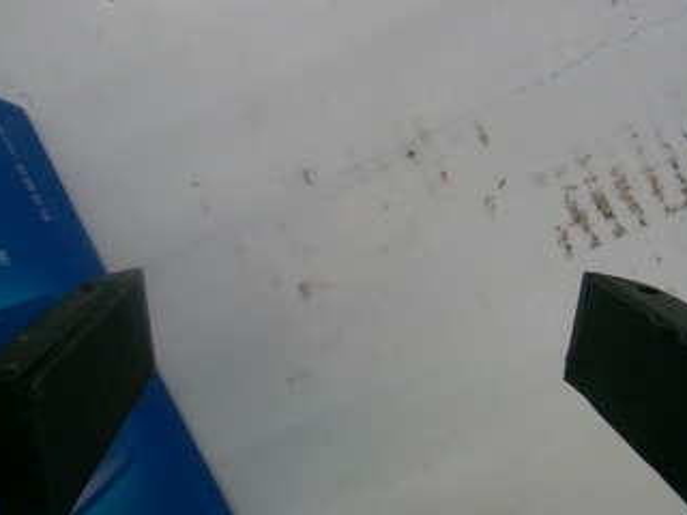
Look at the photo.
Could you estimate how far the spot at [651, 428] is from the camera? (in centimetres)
7.8 centimetres.
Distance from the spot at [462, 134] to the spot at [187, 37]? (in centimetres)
12.9 centimetres.
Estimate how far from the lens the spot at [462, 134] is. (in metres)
0.208 metres.
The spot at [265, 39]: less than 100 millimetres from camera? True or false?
False.
